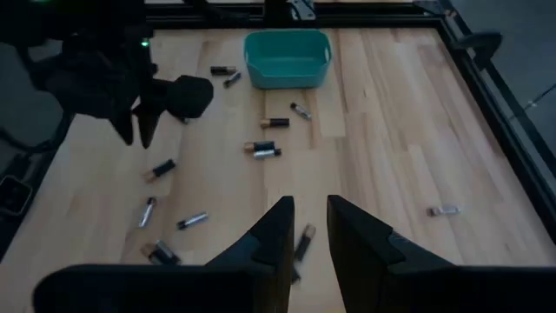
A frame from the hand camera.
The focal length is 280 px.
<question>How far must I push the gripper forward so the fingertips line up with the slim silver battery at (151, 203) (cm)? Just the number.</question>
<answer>24.9</answer>
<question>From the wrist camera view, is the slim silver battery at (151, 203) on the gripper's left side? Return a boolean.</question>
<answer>true</answer>
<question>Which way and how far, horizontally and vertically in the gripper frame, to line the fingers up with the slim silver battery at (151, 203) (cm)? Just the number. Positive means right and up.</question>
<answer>(-19.1, -14.0)</answer>
